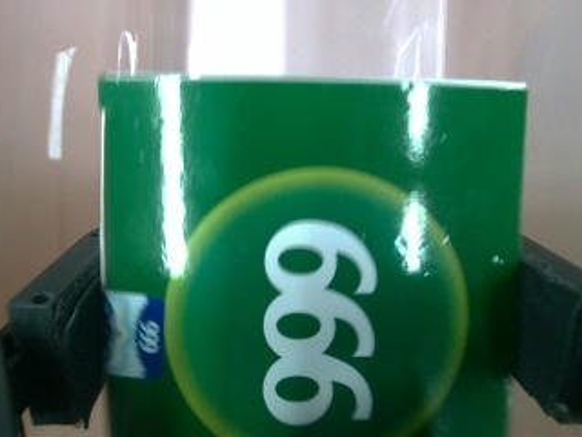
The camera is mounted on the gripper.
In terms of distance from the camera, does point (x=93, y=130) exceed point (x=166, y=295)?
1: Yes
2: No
1
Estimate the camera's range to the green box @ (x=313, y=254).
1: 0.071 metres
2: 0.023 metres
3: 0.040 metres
1
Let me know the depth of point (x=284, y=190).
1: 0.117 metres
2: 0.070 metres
2
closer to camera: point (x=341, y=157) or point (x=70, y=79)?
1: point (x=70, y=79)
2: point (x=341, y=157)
2
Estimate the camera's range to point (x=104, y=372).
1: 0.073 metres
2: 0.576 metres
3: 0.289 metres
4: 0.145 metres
1
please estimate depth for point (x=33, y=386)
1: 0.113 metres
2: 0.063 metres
2
